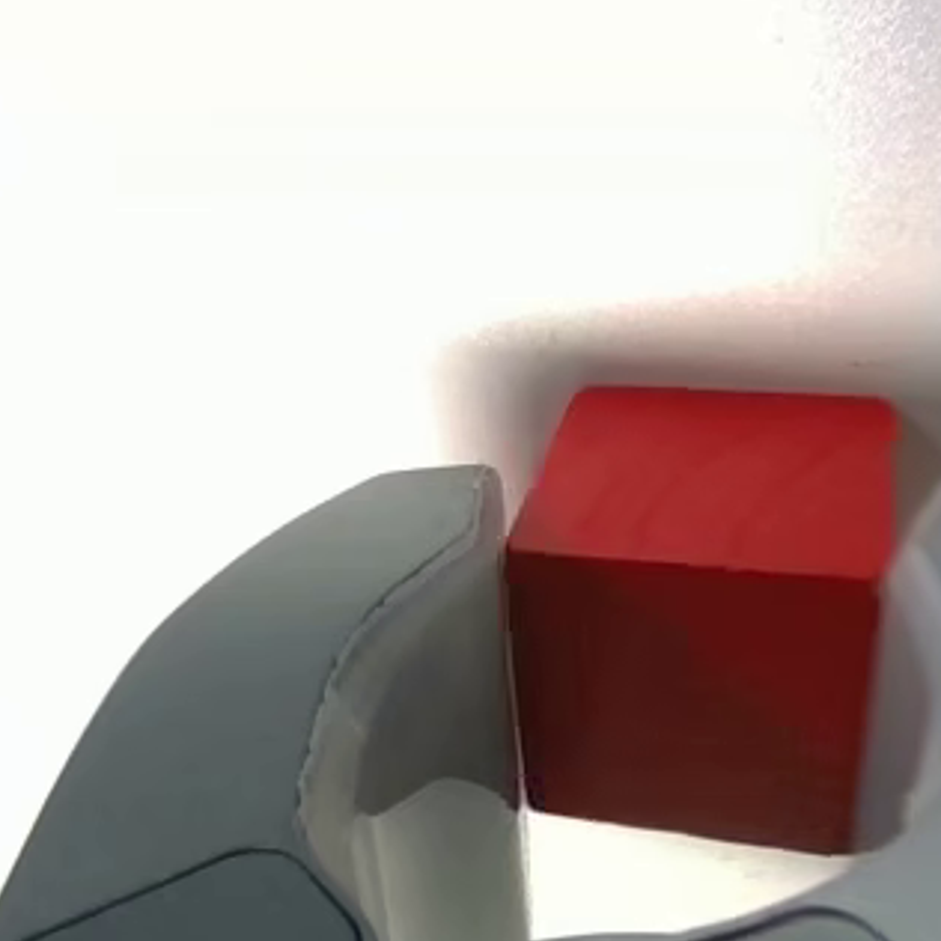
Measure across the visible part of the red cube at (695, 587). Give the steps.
Real size ≈ 5.4 cm
Endpoints: (664, 830), (722, 390)
Apparent size = √((722 - 664)² + (830 - 390)²) = 444 px
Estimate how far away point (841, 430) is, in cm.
13.4
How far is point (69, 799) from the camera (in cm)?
8.2
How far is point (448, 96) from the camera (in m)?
0.135
